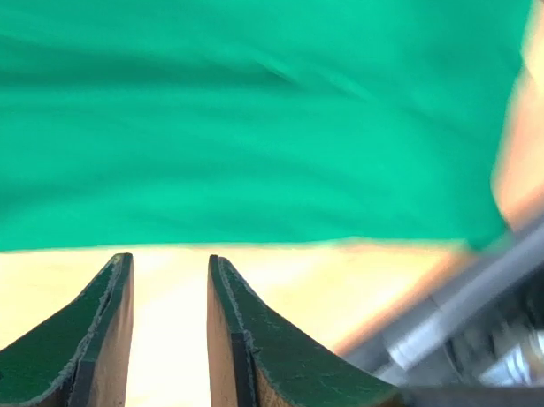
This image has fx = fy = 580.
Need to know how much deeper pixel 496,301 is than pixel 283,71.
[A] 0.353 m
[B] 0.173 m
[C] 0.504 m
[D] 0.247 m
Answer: [B] 0.173 m
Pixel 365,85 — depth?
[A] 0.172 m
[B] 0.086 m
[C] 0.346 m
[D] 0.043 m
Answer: [C] 0.346 m
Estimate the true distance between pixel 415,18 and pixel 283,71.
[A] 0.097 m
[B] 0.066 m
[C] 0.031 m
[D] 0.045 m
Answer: [A] 0.097 m
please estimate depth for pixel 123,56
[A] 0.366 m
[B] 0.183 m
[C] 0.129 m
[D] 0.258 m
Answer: [D] 0.258 m
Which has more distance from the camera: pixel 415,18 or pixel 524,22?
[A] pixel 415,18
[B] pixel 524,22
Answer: [B] pixel 524,22
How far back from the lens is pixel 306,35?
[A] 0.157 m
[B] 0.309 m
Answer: [B] 0.309 m
